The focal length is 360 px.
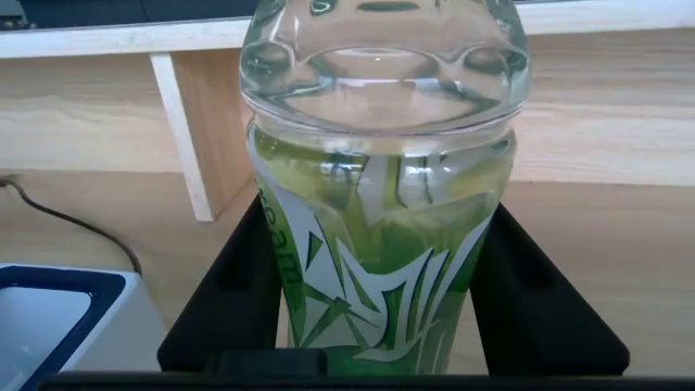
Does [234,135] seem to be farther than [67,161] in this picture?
No

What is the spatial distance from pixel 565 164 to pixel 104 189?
19.81 inches

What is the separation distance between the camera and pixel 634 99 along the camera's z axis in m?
0.338

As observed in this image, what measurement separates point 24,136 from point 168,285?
1.189ft

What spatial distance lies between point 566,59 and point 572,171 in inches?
4.59

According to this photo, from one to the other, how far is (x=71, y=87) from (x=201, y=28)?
9.52 inches

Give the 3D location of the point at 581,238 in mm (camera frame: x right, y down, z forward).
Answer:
(188, 33, 283)

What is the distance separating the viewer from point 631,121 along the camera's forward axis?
0.347 m

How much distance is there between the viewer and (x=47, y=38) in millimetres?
296

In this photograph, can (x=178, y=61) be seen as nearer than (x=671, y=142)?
Yes

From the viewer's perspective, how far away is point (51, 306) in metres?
0.173

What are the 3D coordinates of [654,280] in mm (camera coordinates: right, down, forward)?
(205, 56, 236)

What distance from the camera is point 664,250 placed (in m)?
0.262

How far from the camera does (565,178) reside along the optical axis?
37.9 centimetres

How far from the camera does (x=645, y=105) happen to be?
13.34 inches

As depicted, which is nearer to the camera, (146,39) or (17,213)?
(146,39)

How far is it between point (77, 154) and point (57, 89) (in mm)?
81

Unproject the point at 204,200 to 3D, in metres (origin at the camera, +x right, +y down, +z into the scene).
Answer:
(-0.125, 0.003, 0.309)

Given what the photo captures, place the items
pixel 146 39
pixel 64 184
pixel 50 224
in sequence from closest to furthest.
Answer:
pixel 146 39
pixel 50 224
pixel 64 184

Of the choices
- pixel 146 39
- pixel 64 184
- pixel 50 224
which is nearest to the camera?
pixel 146 39

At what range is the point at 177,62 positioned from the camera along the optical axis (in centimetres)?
26.9

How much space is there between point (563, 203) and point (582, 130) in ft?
0.275

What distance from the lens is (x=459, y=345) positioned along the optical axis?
0.668ft
